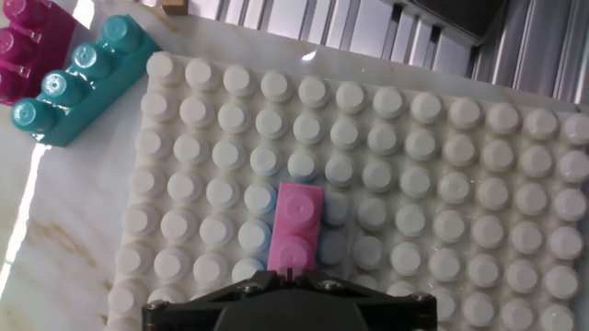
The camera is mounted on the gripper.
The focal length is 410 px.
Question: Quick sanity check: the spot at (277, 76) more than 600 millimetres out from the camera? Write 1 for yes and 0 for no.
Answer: 0

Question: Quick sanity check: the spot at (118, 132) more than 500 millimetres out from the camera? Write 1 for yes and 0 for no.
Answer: 0

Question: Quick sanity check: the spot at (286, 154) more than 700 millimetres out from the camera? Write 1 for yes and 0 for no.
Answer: 0

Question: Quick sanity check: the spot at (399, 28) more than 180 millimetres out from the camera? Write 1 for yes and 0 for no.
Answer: 1

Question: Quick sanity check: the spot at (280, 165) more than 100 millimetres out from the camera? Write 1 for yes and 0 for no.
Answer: 1

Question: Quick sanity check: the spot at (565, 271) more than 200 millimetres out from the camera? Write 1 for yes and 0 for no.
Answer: 1

